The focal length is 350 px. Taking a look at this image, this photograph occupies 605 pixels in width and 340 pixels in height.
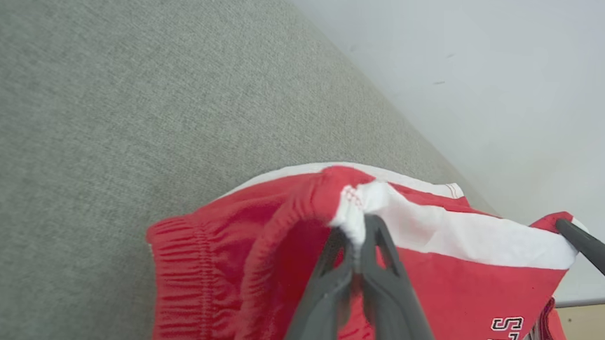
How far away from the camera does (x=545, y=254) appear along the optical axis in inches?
8.80

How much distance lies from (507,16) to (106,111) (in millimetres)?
416

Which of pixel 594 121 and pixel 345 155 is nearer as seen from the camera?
pixel 345 155

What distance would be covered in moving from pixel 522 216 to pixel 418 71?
462mm

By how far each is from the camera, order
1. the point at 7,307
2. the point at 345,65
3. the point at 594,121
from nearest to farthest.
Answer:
the point at 7,307, the point at 345,65, the point at 594,121

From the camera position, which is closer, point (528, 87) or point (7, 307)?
point (7, 307)

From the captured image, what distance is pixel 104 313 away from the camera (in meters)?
0.120

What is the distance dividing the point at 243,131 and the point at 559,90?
46.6 centimetres

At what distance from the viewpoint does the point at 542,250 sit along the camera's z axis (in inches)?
8.79

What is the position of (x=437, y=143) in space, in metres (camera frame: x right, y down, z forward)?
(0.227, -0.046, 0.561)

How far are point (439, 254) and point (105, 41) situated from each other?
19.9cm

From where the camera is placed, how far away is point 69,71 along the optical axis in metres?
0.140

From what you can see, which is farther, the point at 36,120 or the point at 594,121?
the point at 594,121

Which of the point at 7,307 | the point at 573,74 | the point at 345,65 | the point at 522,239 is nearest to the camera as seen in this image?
the point at 7,307

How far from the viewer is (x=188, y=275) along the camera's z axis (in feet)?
0.395

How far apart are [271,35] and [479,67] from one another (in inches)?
12.78

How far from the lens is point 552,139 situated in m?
0.501

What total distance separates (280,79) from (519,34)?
1.096 feet

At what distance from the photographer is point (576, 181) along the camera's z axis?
1.863ft

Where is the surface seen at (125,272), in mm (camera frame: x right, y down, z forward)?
(-63, 37, 128)

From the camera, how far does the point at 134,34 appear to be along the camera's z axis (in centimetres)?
16.4

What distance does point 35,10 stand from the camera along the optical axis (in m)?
0.141

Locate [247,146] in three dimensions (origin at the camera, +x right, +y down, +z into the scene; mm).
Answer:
(-28, -12, 182)
